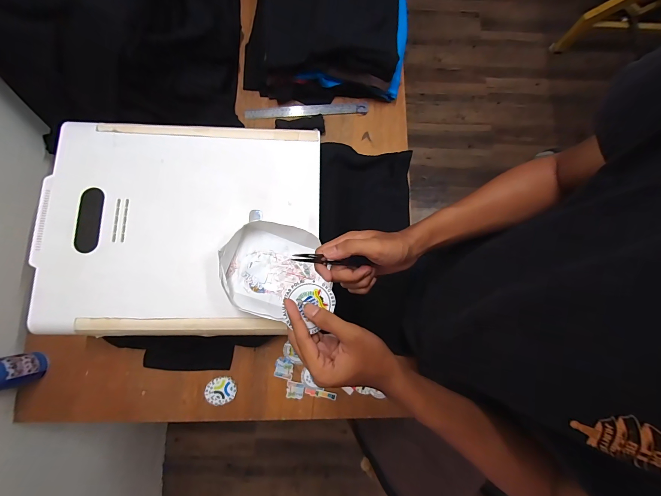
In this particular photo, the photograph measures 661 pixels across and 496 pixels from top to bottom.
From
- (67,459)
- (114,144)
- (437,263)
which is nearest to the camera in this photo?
(437,263)

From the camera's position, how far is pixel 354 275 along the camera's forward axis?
380 mm

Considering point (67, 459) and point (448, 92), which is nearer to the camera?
point (67, 459)

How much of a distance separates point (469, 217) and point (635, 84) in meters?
0.196

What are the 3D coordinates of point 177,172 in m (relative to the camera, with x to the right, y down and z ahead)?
(-0.297, -0.146, 0.571)

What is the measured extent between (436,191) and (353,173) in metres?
1.023

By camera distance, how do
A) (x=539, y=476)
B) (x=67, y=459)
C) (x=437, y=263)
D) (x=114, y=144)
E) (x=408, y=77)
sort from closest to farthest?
(x=539, y=476) < (x=437, y=263) < (x=114, y=144) < (x=67, y=459) < (x=408, y=77)

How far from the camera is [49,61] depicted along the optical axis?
0.526 metres

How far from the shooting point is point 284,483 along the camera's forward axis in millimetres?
1336

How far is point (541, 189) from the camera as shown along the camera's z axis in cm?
38.7

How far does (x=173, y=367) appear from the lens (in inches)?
26.19

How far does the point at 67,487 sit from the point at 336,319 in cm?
175.2

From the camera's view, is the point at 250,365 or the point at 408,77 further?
the point at 408,77

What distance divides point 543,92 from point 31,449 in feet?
10.244

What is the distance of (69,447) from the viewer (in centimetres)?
133.1

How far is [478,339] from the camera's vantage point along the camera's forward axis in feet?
1.155

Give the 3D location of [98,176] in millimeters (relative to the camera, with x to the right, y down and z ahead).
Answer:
(-439, -134, 556)

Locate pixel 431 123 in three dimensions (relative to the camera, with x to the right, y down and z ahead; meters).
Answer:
(0.562, -0.694, 1.642)

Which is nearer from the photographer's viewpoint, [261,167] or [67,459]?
[261,167]

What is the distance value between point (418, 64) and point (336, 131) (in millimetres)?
1302

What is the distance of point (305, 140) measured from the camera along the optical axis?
59.3 centimetres

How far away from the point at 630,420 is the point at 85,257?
734mm

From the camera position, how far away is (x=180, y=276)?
1.781 feet
